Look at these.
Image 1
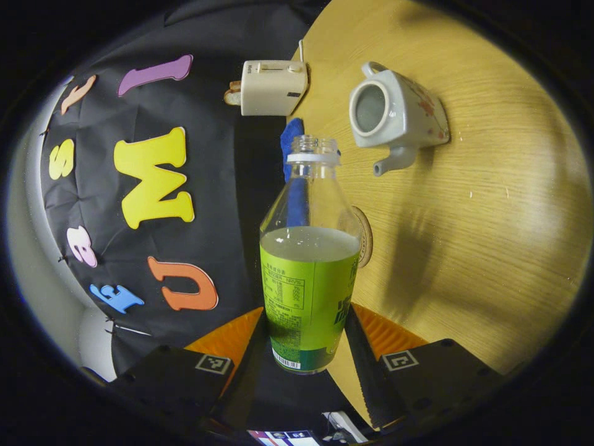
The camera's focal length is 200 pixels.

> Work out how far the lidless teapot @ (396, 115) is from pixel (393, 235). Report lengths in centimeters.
14.0
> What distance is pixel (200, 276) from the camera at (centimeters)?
64.3
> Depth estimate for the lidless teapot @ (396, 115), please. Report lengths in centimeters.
8.7
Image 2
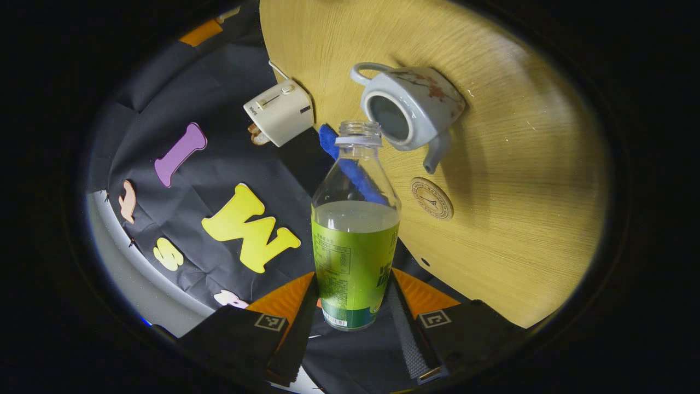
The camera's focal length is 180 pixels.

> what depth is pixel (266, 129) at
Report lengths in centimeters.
35.1
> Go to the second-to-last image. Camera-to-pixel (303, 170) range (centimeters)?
10.5
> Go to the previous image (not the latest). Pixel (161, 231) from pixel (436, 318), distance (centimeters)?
75.1
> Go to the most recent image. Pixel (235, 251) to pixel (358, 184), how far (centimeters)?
72.5
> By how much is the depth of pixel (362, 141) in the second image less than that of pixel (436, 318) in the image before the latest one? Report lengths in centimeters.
2.4
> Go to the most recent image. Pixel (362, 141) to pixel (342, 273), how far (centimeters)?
9.3
